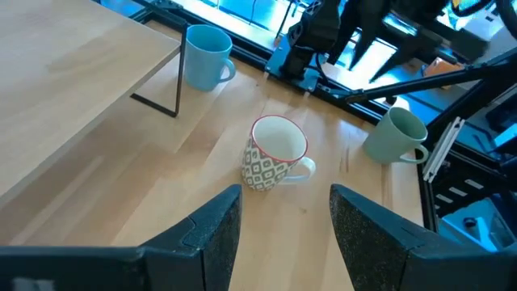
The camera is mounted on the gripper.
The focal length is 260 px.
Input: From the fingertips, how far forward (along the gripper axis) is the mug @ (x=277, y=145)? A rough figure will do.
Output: 29 cm
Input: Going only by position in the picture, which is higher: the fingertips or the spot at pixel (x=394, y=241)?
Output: the fingertips
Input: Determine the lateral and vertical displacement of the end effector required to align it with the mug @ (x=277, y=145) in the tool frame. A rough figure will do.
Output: right: 1 cm; down: 8 cm
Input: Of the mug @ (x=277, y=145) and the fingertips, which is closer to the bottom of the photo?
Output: the fingertips
